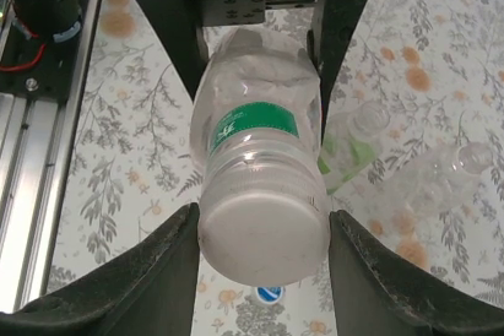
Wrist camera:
From the image, the width of the white cap near <265, 211> is estimated at 3.7 cm.
A straight line from the white cap near <265, 211> to the bottle near <255, 140> would be 3.1 cm long.
